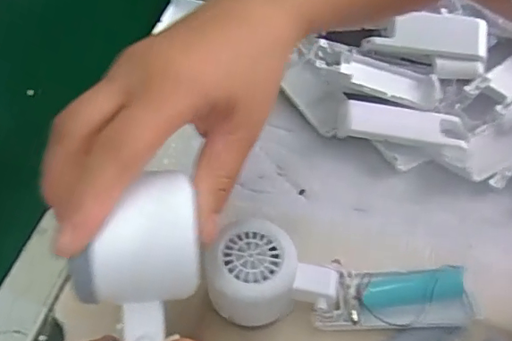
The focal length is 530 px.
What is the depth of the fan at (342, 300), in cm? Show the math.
Edges: (204, 272), (464, 277)
True span ≈ 17.4 cm
Span in pixels = √((464 - 204)² + (277 - 272)²) = 260 px
Depth = focal length · true span / span in pixels = 530 · 17.4 / 260 = 35.5 cm
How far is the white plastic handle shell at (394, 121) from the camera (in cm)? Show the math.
Edges: (338, 116), (467, 134)
True span ≈ 10.7 cm
Span in pixels = √((467 - 338)² + (134 - 116)²) = 130 px
Depth = focal length · true span / span in pixels = 530 · 10.7 / 130 = 43.6 cm
